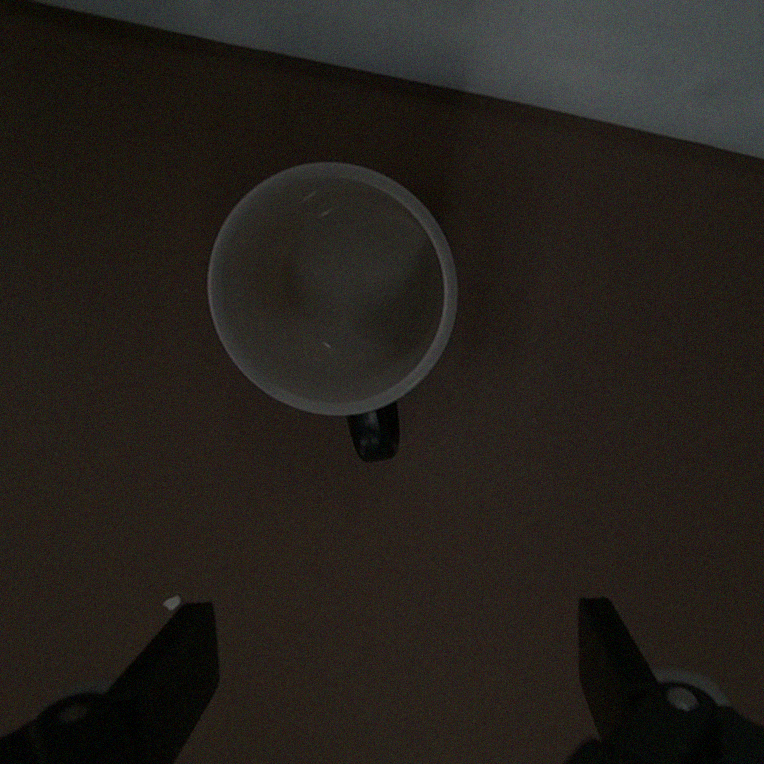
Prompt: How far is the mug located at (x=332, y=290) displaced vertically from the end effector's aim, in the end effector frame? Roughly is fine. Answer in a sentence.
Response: You need 9 cm up.

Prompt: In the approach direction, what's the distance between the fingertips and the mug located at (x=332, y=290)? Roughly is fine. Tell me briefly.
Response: Still 17 cm.

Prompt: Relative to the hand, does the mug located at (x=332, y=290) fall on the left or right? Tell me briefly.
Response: The mug located at (x=332, y=290)? left.

